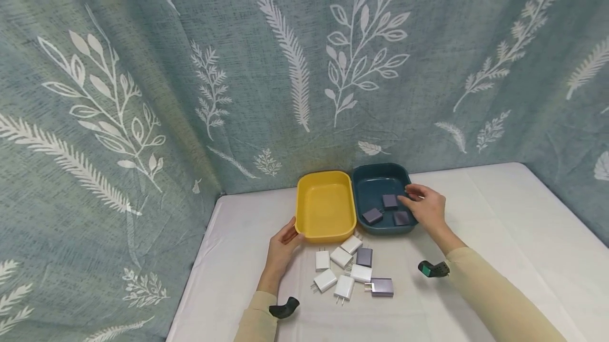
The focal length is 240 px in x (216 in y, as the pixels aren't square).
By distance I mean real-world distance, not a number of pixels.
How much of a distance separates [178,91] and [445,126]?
0.656 m

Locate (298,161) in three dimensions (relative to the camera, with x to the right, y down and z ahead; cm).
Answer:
(-4.9, -2.8, 68.8)

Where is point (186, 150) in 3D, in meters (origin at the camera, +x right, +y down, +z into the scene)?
(-0.350, -0.060, 0.639)

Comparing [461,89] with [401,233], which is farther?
[401,233]

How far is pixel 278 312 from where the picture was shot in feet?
1.554

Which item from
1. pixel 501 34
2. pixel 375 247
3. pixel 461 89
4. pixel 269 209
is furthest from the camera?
pixel 269 209

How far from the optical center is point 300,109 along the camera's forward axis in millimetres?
533

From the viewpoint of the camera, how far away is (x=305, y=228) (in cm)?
66.6

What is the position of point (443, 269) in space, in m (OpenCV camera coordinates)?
(0.249, 0.213, 0.454)

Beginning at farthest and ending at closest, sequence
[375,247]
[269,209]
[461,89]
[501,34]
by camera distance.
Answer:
1. [269,209]
2. [375,247]
3. [461,89]
4. [501,34]

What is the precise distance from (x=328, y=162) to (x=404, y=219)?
0.275 meters

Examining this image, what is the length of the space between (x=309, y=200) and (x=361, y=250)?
22.4cm

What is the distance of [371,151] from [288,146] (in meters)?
0.241

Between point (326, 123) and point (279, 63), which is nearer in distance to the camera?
point (279, 63)

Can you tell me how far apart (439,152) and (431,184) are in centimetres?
11.8

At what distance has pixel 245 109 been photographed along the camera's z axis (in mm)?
536

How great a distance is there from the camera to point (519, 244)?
559mm

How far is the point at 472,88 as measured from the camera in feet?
1.711

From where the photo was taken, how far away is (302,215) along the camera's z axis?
70.4 cm

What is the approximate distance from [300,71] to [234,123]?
21.6 centimetres

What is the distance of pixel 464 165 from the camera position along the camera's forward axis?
2.418 ft

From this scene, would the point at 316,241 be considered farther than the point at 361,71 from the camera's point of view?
Yes

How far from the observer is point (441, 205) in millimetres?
508
